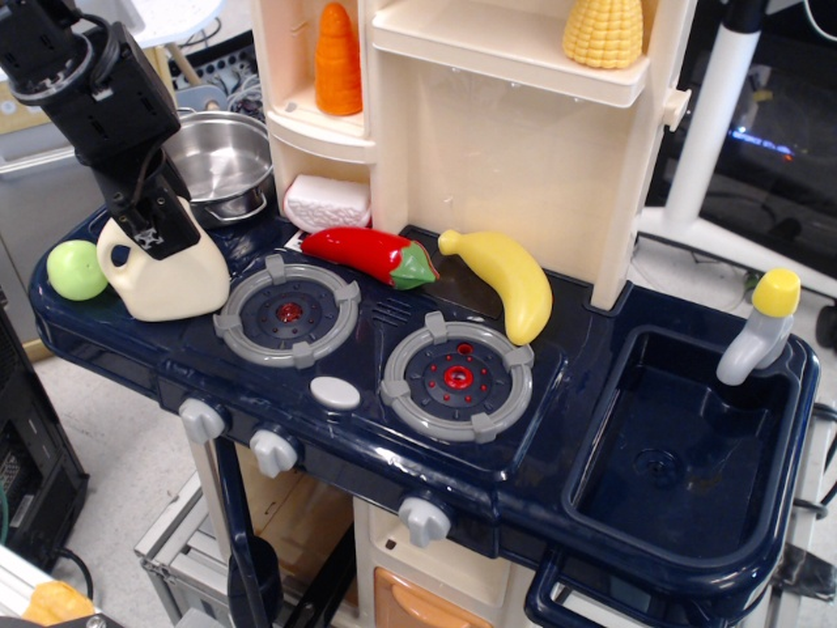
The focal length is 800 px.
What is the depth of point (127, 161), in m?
0.368
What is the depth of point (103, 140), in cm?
36.7
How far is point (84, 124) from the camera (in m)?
0.358
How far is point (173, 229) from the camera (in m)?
0.406
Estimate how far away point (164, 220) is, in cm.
38.9
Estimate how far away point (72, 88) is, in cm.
33.9
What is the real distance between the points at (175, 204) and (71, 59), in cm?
8.0
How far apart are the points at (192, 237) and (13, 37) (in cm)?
12.2
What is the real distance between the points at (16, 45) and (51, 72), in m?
0.017
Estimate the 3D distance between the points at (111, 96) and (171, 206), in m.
0.058
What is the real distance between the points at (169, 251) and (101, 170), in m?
0.060
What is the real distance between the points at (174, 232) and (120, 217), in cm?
3.3
